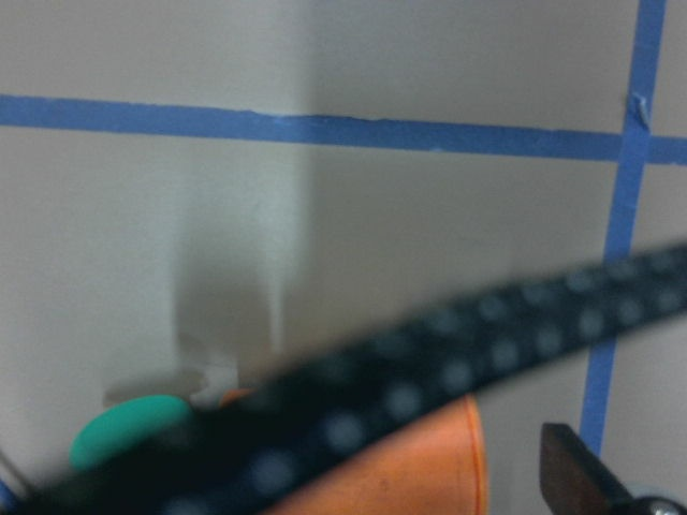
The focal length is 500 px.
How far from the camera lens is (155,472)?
0.491 ft

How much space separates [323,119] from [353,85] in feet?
0.050

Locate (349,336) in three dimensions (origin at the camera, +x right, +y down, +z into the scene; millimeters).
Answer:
(0, 30, 184)

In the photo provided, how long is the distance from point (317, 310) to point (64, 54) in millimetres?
119

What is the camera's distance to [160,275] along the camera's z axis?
17.5cm

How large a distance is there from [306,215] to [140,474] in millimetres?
97

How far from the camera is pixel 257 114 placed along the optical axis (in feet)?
0.549

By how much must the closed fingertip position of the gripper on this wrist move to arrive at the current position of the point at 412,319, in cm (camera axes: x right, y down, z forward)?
(1.2, -3.5, 2.4)

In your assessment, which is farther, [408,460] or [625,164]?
[625,164]

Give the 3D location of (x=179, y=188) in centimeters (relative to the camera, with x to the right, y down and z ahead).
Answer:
(-5.8, -2.3, 17.1)

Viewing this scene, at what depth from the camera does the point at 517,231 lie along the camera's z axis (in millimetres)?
180

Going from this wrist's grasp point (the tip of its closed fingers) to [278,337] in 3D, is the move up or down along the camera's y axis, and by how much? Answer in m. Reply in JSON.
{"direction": "up", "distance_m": 0.029}

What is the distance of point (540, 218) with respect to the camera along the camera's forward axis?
0.590ft

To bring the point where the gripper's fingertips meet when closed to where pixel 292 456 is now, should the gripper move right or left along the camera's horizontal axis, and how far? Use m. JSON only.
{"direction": "left", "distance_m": 0.029}

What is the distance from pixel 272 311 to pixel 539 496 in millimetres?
131

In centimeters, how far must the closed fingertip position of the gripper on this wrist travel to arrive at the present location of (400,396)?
1.5

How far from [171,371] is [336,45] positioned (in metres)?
0.129

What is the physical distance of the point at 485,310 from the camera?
0.185 metres

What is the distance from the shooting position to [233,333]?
0.181 meters

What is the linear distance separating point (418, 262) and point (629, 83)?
96mm

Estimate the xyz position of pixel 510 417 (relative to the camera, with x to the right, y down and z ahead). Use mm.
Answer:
(63, 63, 193)

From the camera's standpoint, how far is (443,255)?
18.0 centimetres

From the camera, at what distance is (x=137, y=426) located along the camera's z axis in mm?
166

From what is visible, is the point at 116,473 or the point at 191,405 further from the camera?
the point at 191,405

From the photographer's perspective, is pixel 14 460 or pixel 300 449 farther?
pixel 14 460
